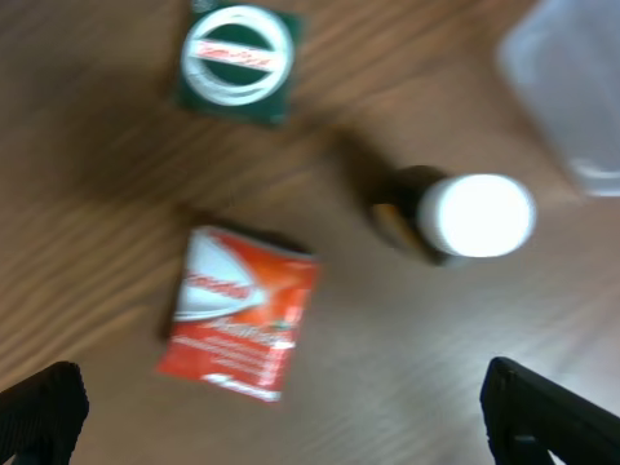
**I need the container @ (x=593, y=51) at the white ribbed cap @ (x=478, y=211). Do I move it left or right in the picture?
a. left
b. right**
a

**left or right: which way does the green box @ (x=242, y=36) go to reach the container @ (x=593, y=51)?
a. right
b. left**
a

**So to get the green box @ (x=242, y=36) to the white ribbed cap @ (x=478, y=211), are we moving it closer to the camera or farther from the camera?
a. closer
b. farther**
a

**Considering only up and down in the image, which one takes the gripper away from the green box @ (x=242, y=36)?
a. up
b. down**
b

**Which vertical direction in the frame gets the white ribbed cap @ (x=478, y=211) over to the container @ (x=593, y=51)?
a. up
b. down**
a

